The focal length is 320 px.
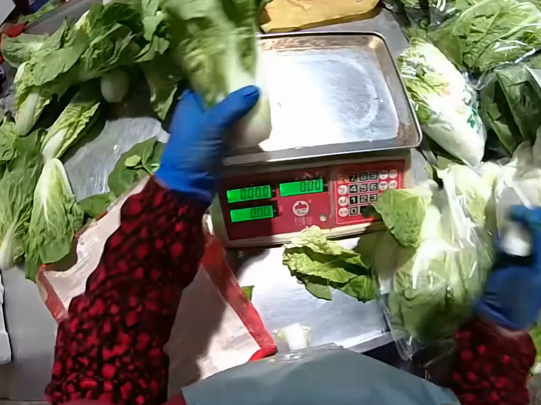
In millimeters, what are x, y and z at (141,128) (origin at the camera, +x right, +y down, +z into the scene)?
(-250, -145, 572)

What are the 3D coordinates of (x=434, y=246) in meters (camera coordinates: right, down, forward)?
(0.246, 0.065, 0.433)

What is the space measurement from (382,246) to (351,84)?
0.267 m

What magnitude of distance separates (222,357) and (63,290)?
1.070 feet

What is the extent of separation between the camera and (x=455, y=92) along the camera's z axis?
1.546ft

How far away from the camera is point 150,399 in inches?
9.04

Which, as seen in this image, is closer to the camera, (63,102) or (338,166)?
(338,166)

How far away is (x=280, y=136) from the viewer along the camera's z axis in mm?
457

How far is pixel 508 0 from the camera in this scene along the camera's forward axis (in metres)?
0.406

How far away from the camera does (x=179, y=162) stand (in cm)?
27.0

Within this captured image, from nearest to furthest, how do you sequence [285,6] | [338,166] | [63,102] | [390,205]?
[390,205] < [338,166] < [63,102] < [285,6]

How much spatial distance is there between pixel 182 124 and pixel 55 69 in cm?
40.3

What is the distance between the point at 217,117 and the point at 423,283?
365 millimetres

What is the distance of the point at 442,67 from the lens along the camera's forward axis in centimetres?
48.5

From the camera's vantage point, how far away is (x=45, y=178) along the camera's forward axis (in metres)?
0.507

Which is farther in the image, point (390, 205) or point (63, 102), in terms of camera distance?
point (63, 102)

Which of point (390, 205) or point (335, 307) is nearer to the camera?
point (390, 205)

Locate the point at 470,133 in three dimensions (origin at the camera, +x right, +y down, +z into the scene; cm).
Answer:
(34.7, -12.7, 47.2)

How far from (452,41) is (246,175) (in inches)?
18.31

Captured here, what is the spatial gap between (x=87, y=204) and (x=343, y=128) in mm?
474

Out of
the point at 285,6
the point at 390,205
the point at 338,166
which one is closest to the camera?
the point at 390,205

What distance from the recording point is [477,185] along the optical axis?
0.429 m

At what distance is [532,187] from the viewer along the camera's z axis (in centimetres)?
32.7
